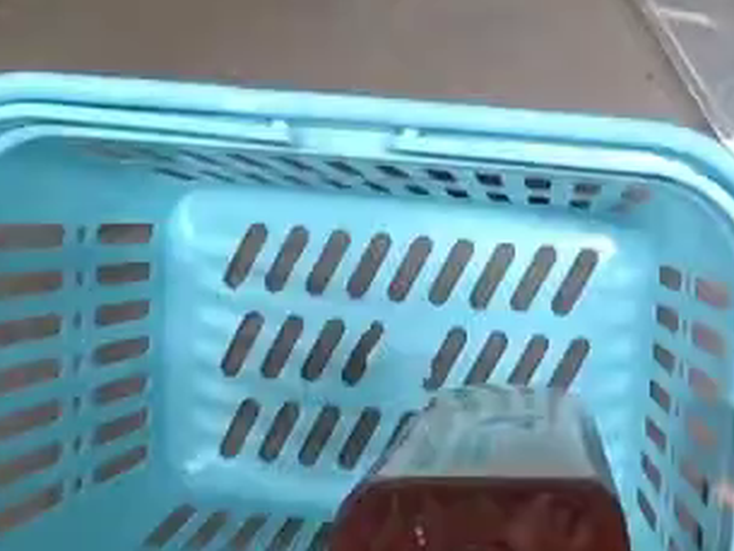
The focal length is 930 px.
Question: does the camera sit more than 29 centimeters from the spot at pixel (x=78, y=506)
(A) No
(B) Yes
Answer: (B) Yes

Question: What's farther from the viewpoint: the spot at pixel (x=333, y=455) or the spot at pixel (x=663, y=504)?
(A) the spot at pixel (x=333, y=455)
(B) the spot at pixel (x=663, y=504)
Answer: (A) the spot at pixel (x=333, y=455)

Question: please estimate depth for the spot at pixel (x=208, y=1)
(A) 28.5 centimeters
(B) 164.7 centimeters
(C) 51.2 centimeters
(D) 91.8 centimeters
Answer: (C) 51.2 centimeters

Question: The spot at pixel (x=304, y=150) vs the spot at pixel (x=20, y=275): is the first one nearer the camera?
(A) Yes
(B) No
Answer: (A) Yes

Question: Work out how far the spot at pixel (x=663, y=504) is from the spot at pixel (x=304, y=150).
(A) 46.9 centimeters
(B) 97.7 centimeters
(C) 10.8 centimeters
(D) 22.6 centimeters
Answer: (D) 22.6 centimeters

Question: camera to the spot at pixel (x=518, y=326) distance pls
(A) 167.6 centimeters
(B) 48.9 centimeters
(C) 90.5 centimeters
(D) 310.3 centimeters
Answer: (B) 48.9 centimeters

